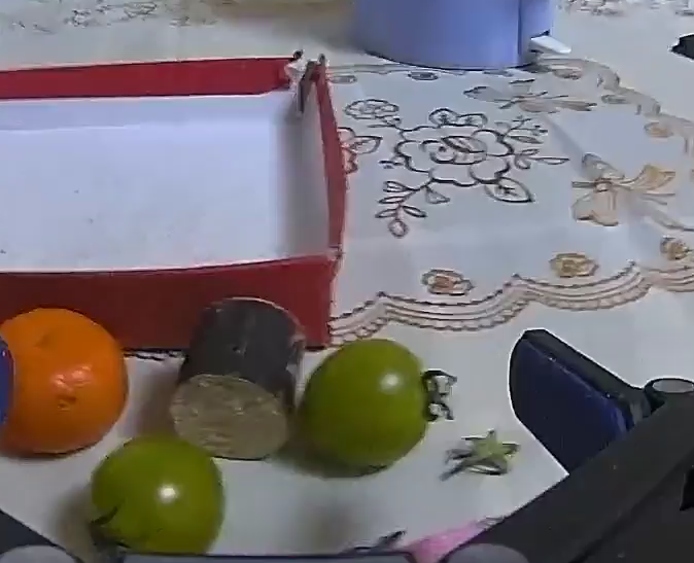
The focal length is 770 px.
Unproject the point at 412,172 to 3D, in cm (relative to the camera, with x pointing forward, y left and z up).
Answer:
(35.4, -3.0, 5.0)

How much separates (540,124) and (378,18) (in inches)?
6.12

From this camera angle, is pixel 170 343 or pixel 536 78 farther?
pixel 536 78

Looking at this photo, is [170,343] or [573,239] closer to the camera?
[170,343]

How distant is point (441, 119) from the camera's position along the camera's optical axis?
1.325 ft

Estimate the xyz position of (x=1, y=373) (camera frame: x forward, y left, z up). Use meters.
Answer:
(0.120, 0.057, -0.017)

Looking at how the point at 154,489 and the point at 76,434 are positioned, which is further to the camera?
the point at 76,434

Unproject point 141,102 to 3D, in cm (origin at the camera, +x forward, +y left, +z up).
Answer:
(37.8, 10.5, 9.1)

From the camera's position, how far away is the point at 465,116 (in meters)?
0.41

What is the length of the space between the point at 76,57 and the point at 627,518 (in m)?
0.51

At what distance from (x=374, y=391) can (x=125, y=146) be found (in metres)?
0.23

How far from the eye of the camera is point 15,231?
0.975 ft

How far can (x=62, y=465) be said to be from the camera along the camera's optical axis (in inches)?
7.86

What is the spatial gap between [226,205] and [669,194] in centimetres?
20.4

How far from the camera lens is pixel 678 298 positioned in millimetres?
270

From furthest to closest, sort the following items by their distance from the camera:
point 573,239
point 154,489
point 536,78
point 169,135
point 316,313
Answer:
point 536,78 → point 169,135 → point 573,239 → point 316,313 → point 154,489

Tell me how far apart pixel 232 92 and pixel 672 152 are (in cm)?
23.3

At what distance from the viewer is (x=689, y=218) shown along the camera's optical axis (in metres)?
0.32

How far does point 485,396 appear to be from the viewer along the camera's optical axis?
0.23m

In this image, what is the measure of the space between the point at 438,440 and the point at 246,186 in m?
0.16

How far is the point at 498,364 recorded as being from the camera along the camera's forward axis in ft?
0.80

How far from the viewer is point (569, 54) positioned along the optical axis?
515 mm

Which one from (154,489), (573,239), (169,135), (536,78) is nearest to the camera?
(154,489)
